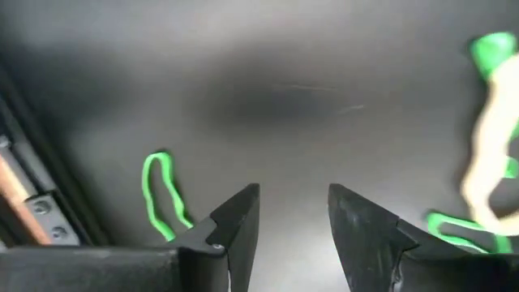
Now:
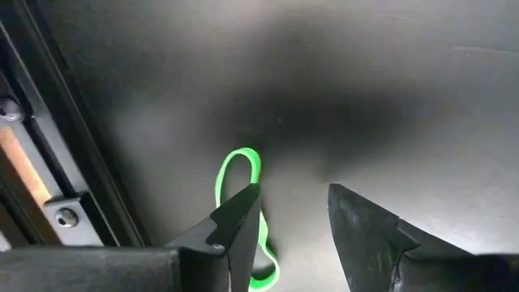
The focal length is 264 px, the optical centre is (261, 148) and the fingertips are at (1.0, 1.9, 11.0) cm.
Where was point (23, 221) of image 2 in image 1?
[5, 220]
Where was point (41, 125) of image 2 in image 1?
[22, 149]
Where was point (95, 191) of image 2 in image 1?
[61, 188]
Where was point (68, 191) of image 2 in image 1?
[42, 190]
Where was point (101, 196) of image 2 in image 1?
[65, 192]
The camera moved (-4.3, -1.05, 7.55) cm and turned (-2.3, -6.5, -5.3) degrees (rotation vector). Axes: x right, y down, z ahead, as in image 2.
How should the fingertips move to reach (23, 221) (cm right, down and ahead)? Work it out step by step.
Match in image 1: (5, 220)
Lens distortion: small
With the camera's turn undone = (5, 220) rotated by (2.3, 6.5, 5.3) degrees = (55, 182)
Disparity in y = 182 - 221 = -39 px
Pixels from centre = 182 - 148 = 34 px
Depth = (focal length * move down - pixels from centre * move ahead) / disparity = (264 * (-1.05) - 34 * 7.55) / (-39) = (-277.2 - 256.7) / (-39) = -533.9 / (-39) = 13.7 cm
Right of the camera ~ -12.5 cm
Down from the camera ~ 3.9 cm
Offset = (right, down, depth) - fingertips = (-12.5, 3.9, 13.7) - (1.0, 1.9, 11.0) = (-13.5, 2.0, 2.7) cm
Would closing now pinch that exact spot? no
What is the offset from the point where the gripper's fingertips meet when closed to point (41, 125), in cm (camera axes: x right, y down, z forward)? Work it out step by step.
Match in image 1: (22, 149)
Lens distortion: small
With the camera's turn undone = (22, 149) rotated by (2.3, 6.5, 5.3) degrees = (72, 120)
Disparity in x = 72 - 41 = 31 px
Pixels from centre = 72 - 261 = -189 px
Depth = (focal length * move right - pixels from centre * move ahead) / disparity = (264 * (-4.3) - (-189) * 7.55) / 31 = (-1135.2 - (-1426.95)) / 31 = 291.75 / 31 = 9.4 cm
Right of the camera = (x - centre x) * depth / focal length = (41 - 261) * 9.4 / 264 = -7.8 cm
Down from the camera = (y - centre y) * depth / focal length = (125 - 148) * 9.4 / 264 = -0.8 cm
Offset = (right, down, depth) - fingertips = (-7.8, -0.8, 9.4) - (1.0, 1.9, 11.0) = (-8.8, -2.7, -1.6) cm
Would closing now pinch that exact spot? no
